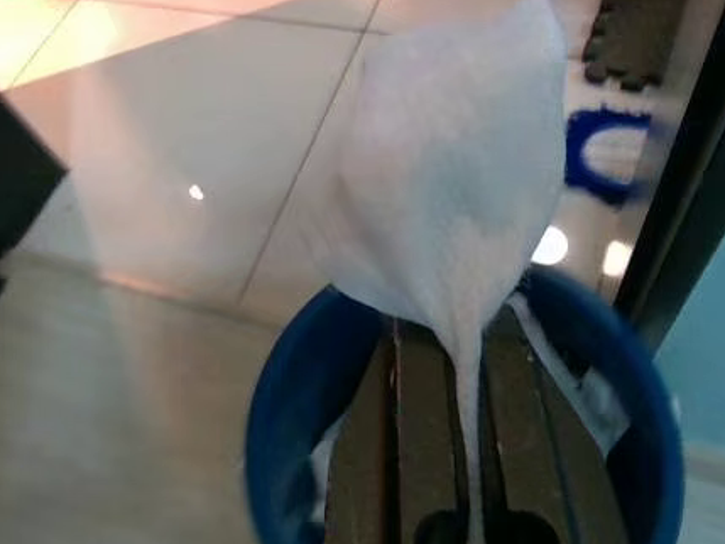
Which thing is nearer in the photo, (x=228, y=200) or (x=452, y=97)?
(x=452, y=97)

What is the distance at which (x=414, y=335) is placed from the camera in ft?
0.28

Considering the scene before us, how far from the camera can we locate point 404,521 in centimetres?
6.5

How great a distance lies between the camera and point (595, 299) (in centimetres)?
49.2

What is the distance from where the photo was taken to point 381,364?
8.4 cm

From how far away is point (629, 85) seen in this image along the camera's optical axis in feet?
2.92

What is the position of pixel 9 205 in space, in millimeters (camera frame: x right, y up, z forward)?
(-462, 88, 905)

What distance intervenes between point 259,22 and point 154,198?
342 mm

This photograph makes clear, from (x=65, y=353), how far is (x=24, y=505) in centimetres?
17.4

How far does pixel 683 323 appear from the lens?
1.460ft

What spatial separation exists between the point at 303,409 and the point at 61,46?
2.846ft

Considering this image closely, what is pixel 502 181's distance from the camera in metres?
0.09

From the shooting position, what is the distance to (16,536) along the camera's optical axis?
0.81 metres

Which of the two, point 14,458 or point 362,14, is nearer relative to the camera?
point 14,458

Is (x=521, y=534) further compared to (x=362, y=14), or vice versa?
(x=362, y=14)

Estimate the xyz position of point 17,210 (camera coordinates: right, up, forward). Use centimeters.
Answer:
(-45.9, 8.3, 92.2)

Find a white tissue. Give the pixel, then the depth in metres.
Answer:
[448,183], 0.087 metres

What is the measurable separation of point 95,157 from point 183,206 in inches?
6.85
